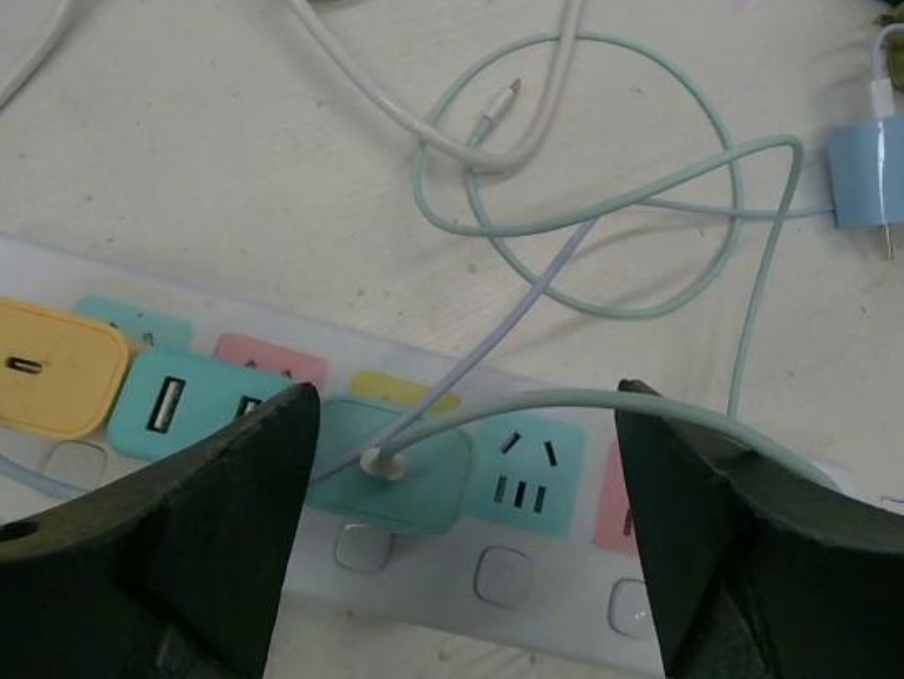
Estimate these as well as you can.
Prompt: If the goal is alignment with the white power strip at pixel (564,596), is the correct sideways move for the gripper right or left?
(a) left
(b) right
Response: (b) right

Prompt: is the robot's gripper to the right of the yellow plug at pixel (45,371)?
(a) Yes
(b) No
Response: (a) Yes

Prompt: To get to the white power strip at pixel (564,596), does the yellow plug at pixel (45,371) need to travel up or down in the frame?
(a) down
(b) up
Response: (a) down

